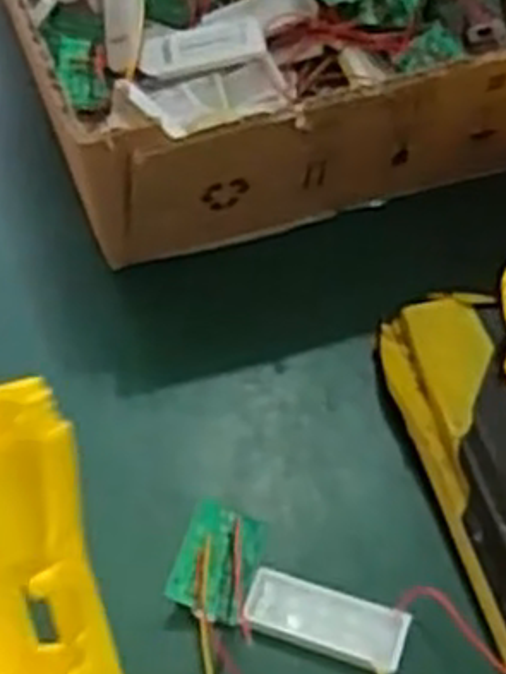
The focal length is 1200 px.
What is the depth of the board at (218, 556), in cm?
39.7
